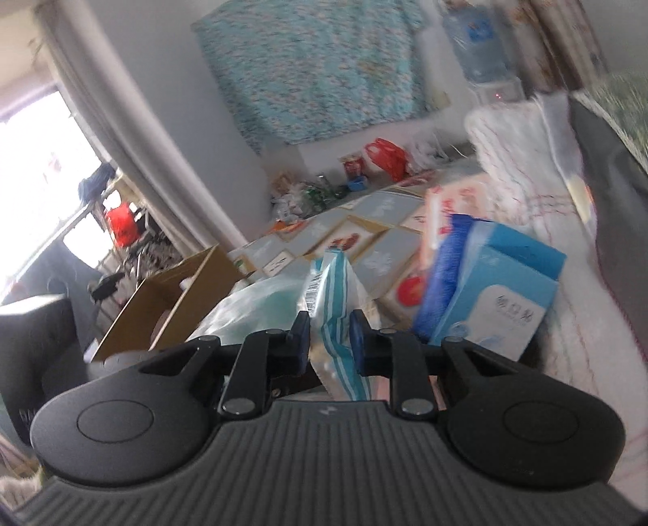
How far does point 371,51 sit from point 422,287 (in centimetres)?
168.5

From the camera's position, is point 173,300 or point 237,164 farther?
point 237,164

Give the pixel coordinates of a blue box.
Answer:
[502,302]

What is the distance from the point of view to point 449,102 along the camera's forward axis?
138.5 centimetres

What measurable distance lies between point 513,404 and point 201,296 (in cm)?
47.2

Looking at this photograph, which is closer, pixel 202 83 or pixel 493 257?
pixel 493 257

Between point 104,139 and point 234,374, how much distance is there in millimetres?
2292

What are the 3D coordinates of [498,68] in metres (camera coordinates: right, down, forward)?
(0.763, -0.814, 1.015)

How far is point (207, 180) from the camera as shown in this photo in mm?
1866

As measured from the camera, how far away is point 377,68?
156.0cm

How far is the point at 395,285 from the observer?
0.37 metres

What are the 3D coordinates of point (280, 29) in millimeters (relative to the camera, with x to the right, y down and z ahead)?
(-314, -1427, 1555)

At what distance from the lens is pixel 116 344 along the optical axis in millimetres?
508

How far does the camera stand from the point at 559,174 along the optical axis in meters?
0.24

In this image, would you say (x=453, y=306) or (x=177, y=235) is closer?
(x=453, y=306)

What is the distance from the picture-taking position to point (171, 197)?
6.119 feet

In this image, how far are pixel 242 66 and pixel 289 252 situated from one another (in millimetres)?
1865

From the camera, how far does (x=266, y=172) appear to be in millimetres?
2346
